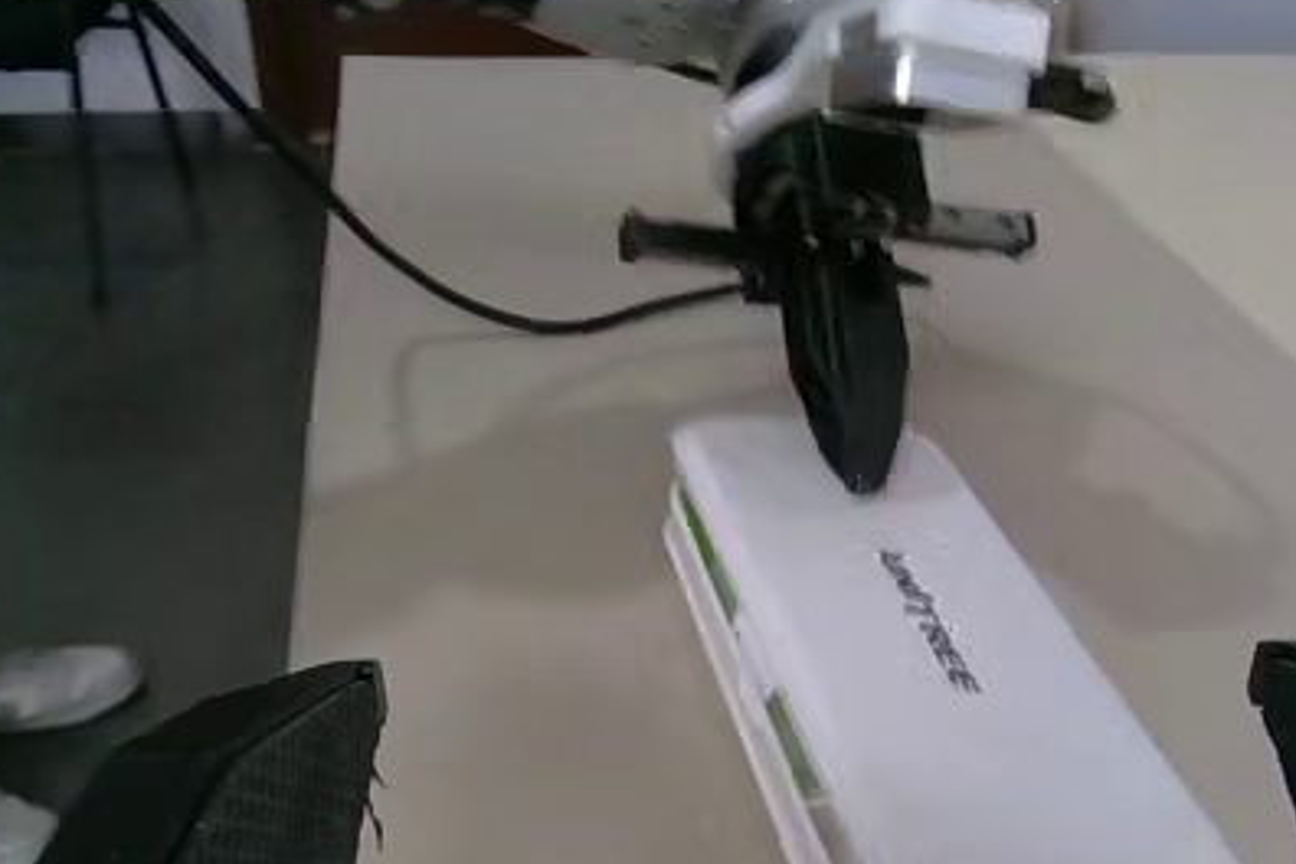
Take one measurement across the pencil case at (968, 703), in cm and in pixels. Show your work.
Actual size ≈ 9.5 cm
Endpoints: (756, 788), (1091, 654)
Size in the image = √((1091 − 756)² + (788 − 654)²) = 361 px
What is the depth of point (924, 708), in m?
0.317
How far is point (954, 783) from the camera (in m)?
0.297
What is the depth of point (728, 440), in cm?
39.4
